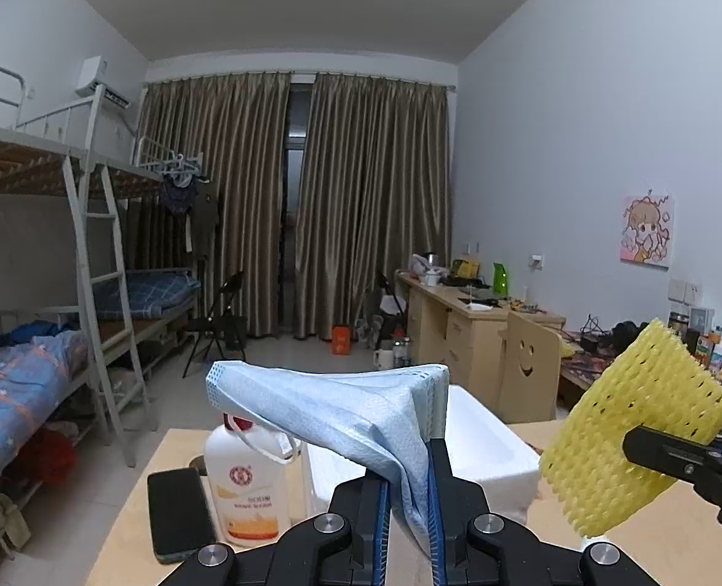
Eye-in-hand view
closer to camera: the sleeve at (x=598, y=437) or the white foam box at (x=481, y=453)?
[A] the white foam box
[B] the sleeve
B
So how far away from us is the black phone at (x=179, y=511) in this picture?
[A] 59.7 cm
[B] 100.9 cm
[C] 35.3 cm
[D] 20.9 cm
C
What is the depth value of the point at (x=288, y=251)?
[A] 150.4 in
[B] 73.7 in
A
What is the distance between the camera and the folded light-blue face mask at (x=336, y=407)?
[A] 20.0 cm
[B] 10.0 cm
B
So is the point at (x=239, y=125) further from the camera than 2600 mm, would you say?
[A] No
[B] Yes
B
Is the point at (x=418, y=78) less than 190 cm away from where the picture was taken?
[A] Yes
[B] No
B
